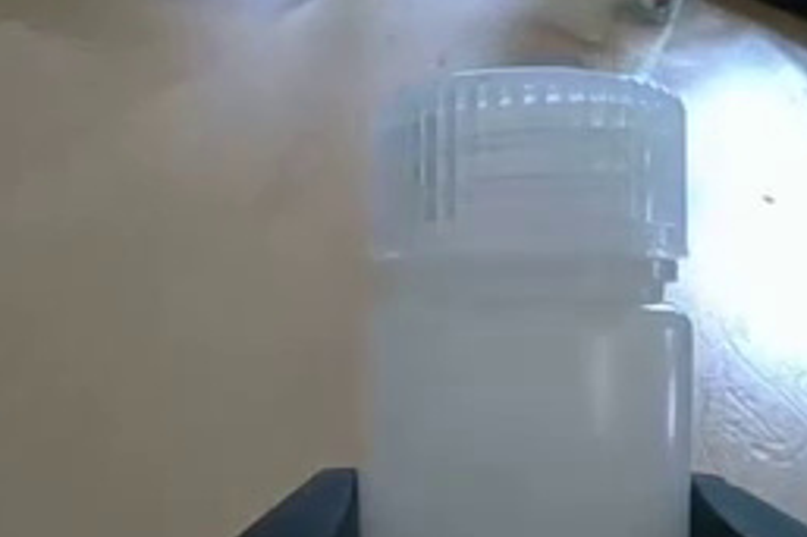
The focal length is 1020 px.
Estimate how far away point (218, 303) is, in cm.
20.1
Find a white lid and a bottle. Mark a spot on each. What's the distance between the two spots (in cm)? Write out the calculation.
White lid: at (532, 158), depth ~ 8.8 cm
Bottle: at (525, 475), depth ~ 8.7 cm
Offset in the image plane ~ 2.7 cm
Depth offset = 8.8 - 8.7 = 0.1 cm
Total distance = sqrt(offset in the image plane**2 + depth offset**2) = sqrt(2.7**2 + 0.1**2) = 2.7 cm
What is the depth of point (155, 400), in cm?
17.4
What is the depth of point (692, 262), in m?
0.276
